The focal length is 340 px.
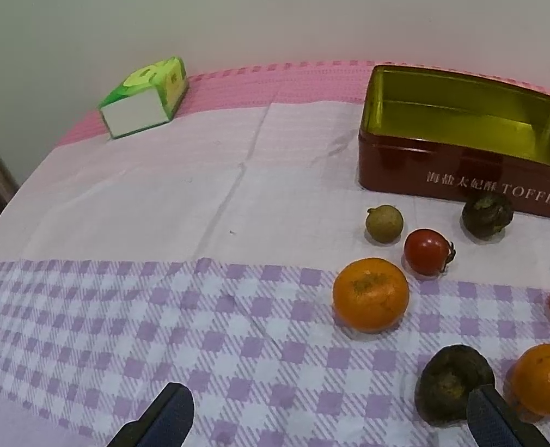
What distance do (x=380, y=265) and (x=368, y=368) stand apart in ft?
0.190

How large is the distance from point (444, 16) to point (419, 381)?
1.637 feet

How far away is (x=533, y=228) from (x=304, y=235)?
18.5 cm

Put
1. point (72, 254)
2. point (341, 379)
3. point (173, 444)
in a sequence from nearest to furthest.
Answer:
1. point (173, 444)
2. point (341, 379)
3. point (72, 254)

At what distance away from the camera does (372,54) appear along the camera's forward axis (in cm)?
47.0

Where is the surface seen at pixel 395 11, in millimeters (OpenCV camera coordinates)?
(160, -331, 410)

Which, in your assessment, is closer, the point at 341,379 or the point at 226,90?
the point at 341,379

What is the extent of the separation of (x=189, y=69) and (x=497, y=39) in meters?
0.512

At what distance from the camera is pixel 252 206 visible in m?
0.274

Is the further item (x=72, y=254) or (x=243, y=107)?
(x=243, y=107)

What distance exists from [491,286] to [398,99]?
26.0 centimetres

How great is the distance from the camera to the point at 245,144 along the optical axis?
0.350 meters

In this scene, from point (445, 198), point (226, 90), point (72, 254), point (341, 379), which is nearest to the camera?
point (341, 379)

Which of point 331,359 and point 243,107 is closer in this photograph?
point 331,359

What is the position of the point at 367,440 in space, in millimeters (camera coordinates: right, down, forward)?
(44, 108, 138)

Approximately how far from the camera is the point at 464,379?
12.8 cm

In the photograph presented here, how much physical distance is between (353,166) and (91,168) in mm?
337

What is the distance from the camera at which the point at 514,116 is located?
1.050ft

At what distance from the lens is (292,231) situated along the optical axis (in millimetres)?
247

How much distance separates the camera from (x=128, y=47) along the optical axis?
53.6 centimetres

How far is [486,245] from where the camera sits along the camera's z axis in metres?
0.208

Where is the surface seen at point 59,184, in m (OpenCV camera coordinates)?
(-0.305, -0.070, 0.403)

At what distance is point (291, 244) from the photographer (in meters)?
0.238
